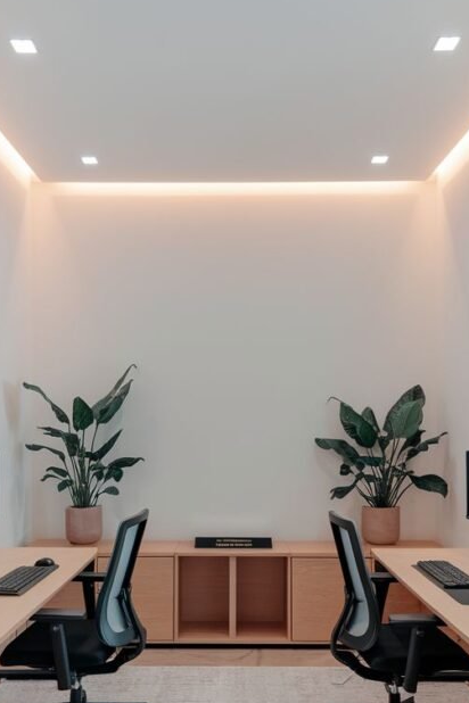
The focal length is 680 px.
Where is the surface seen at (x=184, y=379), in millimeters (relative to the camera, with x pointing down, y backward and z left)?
(217, -5078, 369)

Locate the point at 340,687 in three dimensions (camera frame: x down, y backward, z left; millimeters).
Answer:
(1906, -3690, -604)

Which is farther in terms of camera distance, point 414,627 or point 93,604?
point 93,604

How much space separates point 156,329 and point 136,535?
234 cm

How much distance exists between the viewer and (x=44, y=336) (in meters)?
5.14

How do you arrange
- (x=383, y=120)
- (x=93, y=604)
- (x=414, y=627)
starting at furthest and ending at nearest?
(x=383, y=120) → (x=93, y=604) → (x=414, y=627)

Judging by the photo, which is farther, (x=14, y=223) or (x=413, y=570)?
(x=14, y=223)

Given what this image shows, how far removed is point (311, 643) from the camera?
14.3 ft

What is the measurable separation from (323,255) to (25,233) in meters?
2.20

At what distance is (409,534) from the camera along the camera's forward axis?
4969mm

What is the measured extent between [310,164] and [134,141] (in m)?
1.18

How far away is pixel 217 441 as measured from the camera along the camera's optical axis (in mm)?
5015

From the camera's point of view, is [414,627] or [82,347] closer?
[414,627]

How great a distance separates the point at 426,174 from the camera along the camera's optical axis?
195 inches

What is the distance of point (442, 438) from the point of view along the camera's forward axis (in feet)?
16.2

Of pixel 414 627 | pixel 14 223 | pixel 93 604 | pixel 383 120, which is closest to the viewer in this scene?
pixel 414 627

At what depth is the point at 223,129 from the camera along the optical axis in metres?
4.14

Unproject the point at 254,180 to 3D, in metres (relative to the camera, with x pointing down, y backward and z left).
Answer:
(-1.20, -4.99, -0.14)

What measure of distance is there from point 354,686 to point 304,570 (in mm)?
875

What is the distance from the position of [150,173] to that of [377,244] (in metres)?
1.73

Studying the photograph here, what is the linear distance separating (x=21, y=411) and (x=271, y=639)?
7.73 ft

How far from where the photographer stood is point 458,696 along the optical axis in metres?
3.55

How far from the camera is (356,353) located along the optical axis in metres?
5.10
